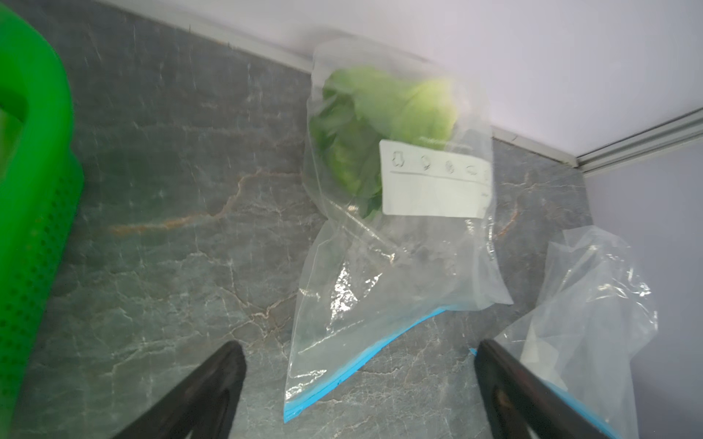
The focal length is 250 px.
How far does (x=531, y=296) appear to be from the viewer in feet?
1.201

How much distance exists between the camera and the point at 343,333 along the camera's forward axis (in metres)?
0.246

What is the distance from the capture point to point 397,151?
0.188m

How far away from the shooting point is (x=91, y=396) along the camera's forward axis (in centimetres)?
17.0

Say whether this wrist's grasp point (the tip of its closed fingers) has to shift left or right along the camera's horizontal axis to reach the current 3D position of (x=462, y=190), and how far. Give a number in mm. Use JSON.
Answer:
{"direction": "right", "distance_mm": 94}

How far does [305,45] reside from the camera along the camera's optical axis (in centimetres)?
30.3

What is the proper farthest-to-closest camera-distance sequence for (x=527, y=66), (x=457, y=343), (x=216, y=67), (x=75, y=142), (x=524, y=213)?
1. (x=524, y=213)
2. (x=527, y=66)
3. (x=457, y=343)
4. (x=216, y=67)
5. (x=75, y=142)

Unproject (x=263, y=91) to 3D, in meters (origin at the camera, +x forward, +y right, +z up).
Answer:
(0.268, -0.099, 0.127)

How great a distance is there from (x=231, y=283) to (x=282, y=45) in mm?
261

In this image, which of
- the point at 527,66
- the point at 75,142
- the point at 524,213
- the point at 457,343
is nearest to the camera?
the point at 75,142

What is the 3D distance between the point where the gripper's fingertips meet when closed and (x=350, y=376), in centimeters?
17.3

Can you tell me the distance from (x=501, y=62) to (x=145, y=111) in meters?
0.410

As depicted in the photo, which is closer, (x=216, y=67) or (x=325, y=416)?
(x=325, y=416)

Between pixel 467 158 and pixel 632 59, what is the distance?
31.0 cm

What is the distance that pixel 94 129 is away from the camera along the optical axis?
203mm

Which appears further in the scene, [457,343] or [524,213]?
[524,213]

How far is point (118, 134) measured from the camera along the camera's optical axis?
0.208 m

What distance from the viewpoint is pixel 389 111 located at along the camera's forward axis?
7.86 inches

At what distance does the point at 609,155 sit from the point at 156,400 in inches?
30.57

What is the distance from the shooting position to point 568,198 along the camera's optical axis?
46.3 centimetres

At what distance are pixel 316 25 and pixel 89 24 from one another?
0.681ft

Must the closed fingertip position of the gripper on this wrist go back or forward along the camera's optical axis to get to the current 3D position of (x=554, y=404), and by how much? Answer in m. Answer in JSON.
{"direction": "back", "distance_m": 0.031}

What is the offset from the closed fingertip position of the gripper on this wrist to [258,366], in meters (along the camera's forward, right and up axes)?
(0.117, -0.083, -0.070)

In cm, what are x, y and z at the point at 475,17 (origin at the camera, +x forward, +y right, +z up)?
(27.5, 13.4, 20.9)

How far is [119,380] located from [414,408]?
25.7 centimetres

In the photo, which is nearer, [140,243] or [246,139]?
[140,243]

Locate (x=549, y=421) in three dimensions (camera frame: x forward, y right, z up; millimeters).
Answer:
(61, 48, -48)
